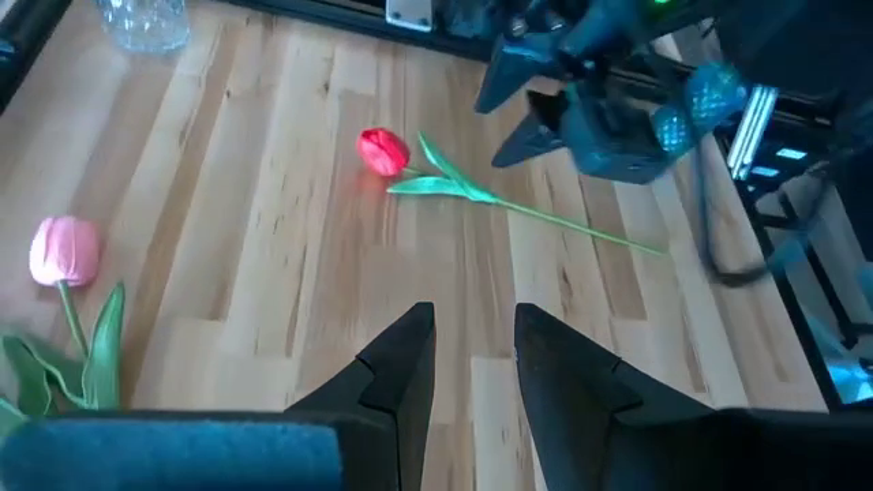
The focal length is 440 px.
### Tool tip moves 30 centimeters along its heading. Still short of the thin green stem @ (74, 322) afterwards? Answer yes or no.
No.

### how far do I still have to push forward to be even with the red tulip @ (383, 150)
Roughly 28.3 centimeters.

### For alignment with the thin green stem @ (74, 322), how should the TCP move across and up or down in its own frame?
Left 23.3 centimeters / down 7.7 centimeters.

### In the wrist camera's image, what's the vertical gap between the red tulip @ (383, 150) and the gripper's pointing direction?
Up 0.6 centimeters.

